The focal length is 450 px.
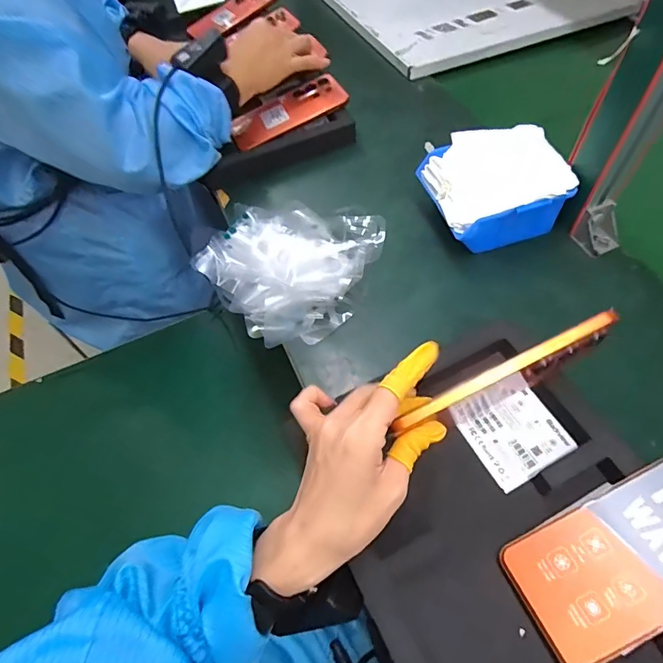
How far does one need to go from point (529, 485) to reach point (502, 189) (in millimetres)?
306

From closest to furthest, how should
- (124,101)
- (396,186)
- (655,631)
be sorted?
(655,631)
(124,101)
(396,186)

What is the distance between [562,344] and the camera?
301mm

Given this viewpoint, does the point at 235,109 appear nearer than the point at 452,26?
Yes

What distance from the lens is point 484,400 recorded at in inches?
14.66

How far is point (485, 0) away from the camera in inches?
30.26

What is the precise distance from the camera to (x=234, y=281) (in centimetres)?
50.8

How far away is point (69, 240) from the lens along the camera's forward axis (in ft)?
2.270

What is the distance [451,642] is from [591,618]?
0.291 ft

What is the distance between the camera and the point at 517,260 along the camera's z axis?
0.501 metres

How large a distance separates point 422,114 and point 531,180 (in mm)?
247

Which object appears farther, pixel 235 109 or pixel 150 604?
pixel 235 109

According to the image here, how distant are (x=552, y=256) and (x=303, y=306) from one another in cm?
28.0

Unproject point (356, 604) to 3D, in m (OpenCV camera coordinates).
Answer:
(0.017, 0.185, 0.305)

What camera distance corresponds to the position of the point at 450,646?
0.288m

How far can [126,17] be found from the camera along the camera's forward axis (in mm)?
692

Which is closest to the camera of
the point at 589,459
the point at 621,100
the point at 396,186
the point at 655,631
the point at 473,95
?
the point at 655,631

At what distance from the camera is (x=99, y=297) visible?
0.790 m

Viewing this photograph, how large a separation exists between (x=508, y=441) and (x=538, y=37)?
68.9cm

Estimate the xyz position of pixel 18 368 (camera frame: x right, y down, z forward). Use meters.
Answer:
(-0.933, 0.109, 1.339)

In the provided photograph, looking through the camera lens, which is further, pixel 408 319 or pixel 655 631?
pixel 408 319

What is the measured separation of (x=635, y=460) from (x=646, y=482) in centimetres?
2.0

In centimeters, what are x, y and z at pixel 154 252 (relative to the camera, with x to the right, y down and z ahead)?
(-29.5, -13.1, 74.7)
